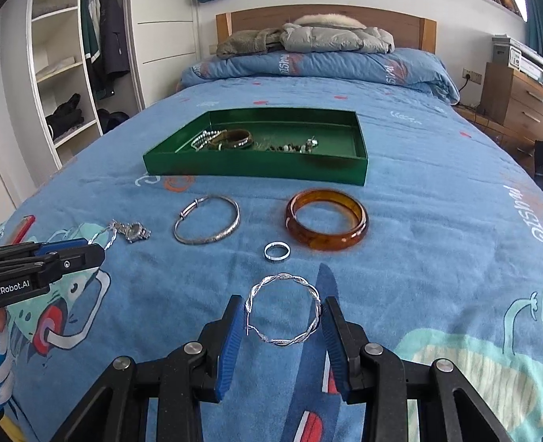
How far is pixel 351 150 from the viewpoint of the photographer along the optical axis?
0.336 metres

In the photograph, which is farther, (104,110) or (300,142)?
(104,110)

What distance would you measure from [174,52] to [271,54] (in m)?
0.836

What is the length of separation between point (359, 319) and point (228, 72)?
4.587 ft

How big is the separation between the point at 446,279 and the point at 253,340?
159 millimetres

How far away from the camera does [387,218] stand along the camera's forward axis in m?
0.220

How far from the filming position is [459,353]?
4.36 inches

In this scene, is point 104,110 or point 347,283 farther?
point 104,110

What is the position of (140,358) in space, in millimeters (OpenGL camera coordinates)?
(-97, -96, -137)

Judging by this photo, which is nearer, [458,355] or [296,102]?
[458,355]

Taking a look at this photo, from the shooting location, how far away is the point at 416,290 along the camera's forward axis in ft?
0.511

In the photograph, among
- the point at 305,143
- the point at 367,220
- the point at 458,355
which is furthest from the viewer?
the point at 305,143

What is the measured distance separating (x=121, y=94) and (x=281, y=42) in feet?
3.507

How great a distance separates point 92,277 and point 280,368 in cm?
20.7

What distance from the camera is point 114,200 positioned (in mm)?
293

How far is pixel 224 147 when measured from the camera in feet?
1.128

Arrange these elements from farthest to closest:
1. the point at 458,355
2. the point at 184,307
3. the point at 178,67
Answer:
the point at 178,67, the point at 184,307, the point at 458,355

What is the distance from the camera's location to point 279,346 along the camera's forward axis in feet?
0.453

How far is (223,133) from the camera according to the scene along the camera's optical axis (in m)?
0.390

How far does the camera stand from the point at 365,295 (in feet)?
0.519

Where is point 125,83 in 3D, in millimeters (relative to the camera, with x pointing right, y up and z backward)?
(-948, 903, -1191)

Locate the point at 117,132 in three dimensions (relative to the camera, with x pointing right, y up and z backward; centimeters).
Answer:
(-49.9, 29.3, -63.7)

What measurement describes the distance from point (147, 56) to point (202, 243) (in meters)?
1.618
